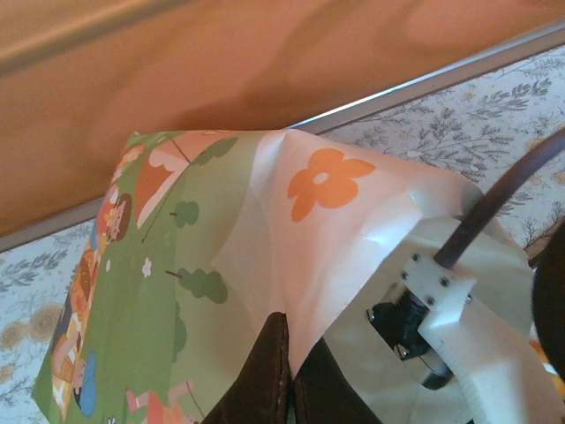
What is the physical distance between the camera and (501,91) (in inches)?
15.93

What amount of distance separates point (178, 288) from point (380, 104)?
35.6cm

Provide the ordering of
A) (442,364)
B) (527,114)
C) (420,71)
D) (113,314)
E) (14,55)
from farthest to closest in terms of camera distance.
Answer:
(420,71)
(527,114)
(14,55)
(113,314)
(442,364)

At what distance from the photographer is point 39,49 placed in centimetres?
29.6

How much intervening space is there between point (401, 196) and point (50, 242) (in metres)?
0.460

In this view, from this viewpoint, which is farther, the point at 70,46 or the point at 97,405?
the point at 70,46

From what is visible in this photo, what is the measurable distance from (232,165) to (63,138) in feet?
0.953

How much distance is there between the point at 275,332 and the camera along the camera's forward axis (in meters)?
0.078

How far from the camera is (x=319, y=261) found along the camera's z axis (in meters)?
0.096

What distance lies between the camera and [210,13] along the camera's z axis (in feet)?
1.043

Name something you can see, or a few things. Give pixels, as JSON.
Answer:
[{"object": "paper bag", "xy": [265, 221]}]

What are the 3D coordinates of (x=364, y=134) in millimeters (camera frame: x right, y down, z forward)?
(97, -91, 412)

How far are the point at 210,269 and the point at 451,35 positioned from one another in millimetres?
423

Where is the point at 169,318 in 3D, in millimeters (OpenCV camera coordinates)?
(-60, 56, 180)

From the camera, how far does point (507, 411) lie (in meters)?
0.108

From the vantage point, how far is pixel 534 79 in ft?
1.323

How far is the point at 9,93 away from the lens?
12.53 inches

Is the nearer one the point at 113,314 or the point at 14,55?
the point at 113,314
